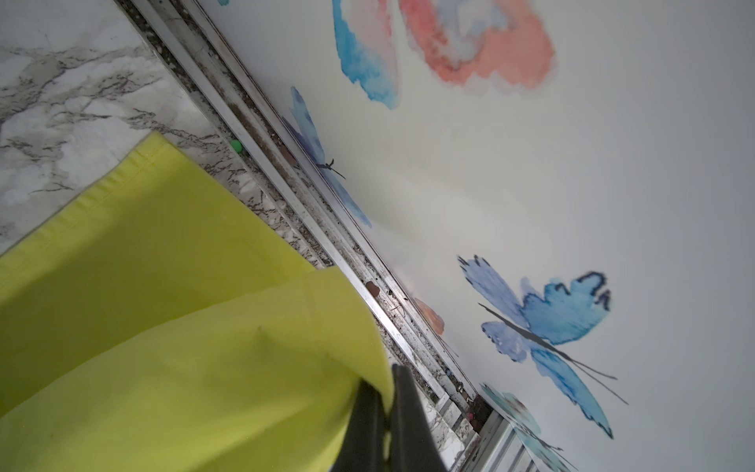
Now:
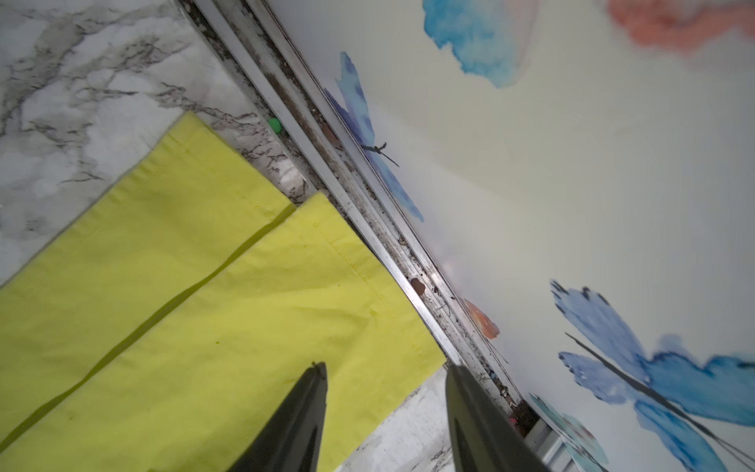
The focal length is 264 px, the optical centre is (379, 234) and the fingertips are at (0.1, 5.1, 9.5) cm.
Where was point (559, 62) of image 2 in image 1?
[415, 91]
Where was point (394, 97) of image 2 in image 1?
[332, 120]
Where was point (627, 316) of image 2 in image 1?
[500, 271]
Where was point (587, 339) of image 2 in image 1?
[490, 303]
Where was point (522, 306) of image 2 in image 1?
[449, 289]
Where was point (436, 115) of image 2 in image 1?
[361, 132]
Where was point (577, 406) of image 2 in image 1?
[507, 378]
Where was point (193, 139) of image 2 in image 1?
[158, 154]
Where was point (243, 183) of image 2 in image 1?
[204, 192]
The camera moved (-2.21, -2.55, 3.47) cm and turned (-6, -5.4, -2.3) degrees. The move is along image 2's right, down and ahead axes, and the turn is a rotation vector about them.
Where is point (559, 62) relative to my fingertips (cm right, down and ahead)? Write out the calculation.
Same point in image 1: (415, 91)
Lens distortion: small
With the camera's turn undone = (415, 91) rotated by (6, 5.4, 2.3) degrees = (451, 52)
Disparity in x = 451 - 559 = -108 px
Pixels from centre = 451 - 379 = 72 px
Depth = (focal length × move right - pixels from centre × move ahead) / disparity = (264 × (-2.21) - 72 × 3.47) / (-108) = (-583.44 - 249.84) / (-108) = -833.28 / (-108) = 7.7 cm
Right of the camera ≈ 5.3 cm
Down from the camera ≈ -4.7 cm
From the fingertips = (right, down, depth) - fingertips = (5.3, -4.7, 7.7) - (0.1, 5.1, 9.5) = (5.2, -9.8, -1.8) cm
Would closing now pinch that exact spot? no
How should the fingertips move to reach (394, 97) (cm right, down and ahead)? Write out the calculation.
Same point in image 1: (332, 120)
Lens distortion: small
With the camera's turn undone = (332, 120) rotated by (6, 5.4, 2.3) degrees = (361, 86)
Disparity in x = 361 - 394 = -33 px
Pixels from centre = 361 - 379 = -18 px
Depth = (focal length × move right - pixels from centre × move ahead) / disparity = (264 × (-2.21) - (-18) × 3.47) / (-33) = (-583.44 - (-62.46)) / (-33) = -520.98 / (-33) = 15.8 cm
Right of the camera ≈ 0.9 cm
Down from the camera ≈ -7.6 cm
From the fingertips = (right, down, depth) - fingertips = (0.9, -7.6, 15.8) - (0.1, 5.1, 9.5) = (0.8, -12.7, 6.3) cm
Would closing now pinch that exact spot? no
